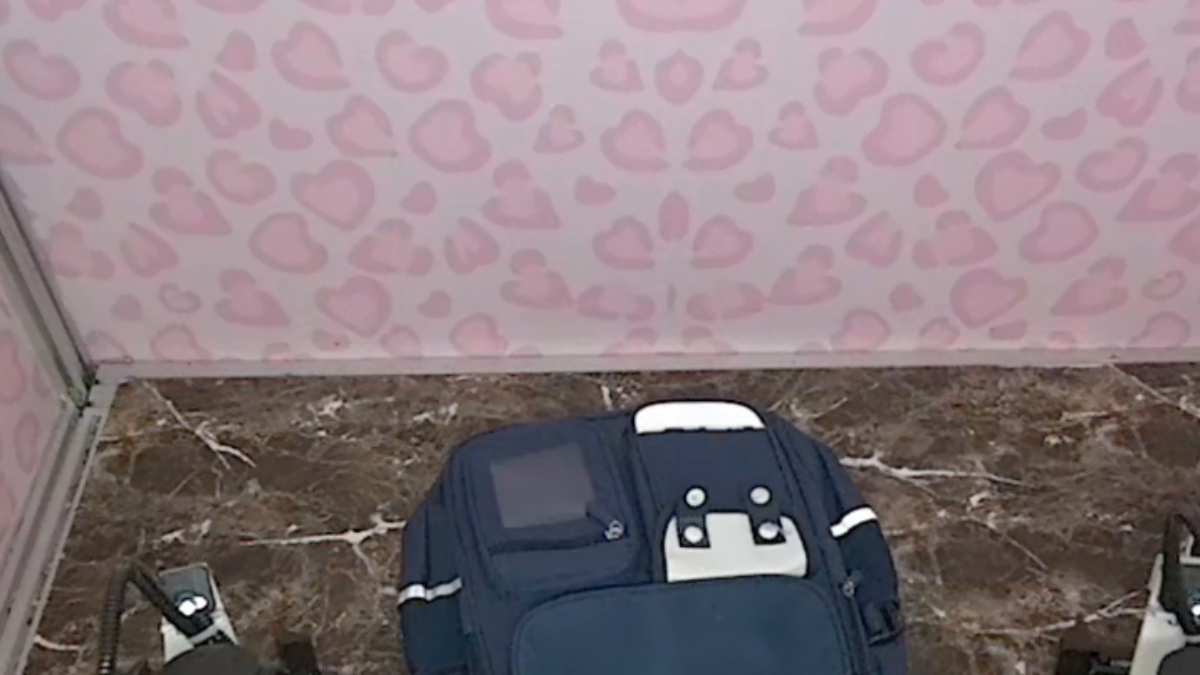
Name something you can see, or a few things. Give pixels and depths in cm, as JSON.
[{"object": "navy blue student backpack", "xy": [658, 647], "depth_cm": 90.9}]
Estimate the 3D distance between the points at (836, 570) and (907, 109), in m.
0.40
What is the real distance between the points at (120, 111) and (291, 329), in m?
0.27
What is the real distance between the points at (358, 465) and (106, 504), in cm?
22.6
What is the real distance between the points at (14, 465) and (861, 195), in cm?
82.5
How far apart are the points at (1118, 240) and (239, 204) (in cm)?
80.5
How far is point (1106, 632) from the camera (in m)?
1.04
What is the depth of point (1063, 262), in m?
1.18
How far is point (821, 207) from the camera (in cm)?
113.8
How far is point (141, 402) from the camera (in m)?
1.21
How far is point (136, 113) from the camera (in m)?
1.05
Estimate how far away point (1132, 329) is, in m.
1.25
